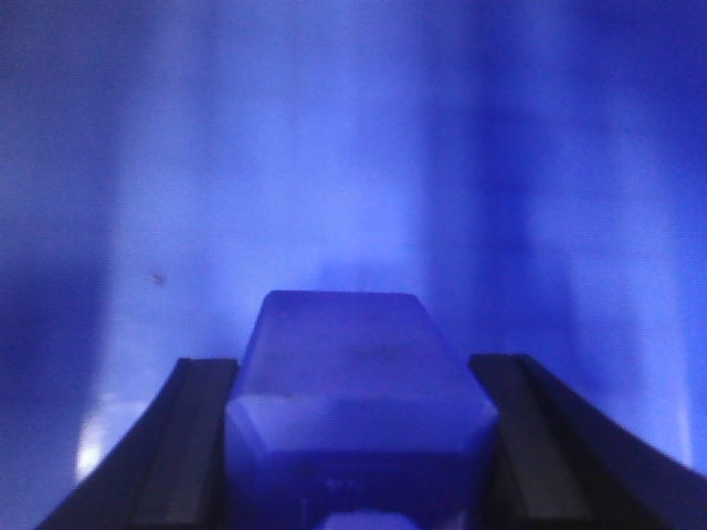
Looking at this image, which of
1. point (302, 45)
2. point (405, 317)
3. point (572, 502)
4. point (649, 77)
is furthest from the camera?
point (649, 77)

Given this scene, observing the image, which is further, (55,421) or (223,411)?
(55,421)

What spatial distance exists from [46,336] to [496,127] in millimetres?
203

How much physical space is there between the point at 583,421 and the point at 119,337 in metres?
0.160

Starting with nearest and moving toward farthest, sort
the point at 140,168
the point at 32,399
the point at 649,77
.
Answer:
1. the point at 32,399
2. the point at 140,168
3. the point at 649,77

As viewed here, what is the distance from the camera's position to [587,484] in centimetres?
7.7

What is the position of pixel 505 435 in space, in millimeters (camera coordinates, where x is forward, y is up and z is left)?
(86, -30, -24)

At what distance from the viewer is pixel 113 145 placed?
0.208 meters

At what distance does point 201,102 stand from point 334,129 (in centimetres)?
5.5

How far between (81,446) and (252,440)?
136 millimetres

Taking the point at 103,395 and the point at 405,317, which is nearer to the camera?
the point at 405,317

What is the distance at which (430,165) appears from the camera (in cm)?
24.2

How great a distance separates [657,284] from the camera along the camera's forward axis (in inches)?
9.99

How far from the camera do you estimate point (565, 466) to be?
8.2 cm

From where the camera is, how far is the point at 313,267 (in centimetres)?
21.8

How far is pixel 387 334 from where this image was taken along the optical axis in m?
0.104

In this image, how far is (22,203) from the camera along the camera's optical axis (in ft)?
0.640

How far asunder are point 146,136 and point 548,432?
181 millimetres

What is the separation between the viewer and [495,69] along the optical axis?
26.2 centimetres

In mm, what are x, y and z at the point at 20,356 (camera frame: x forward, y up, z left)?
(188, -37, 113)

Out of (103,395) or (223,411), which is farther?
(103,395)

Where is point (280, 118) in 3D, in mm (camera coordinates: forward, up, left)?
(228, 53, 30)

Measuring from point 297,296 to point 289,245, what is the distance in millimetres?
92
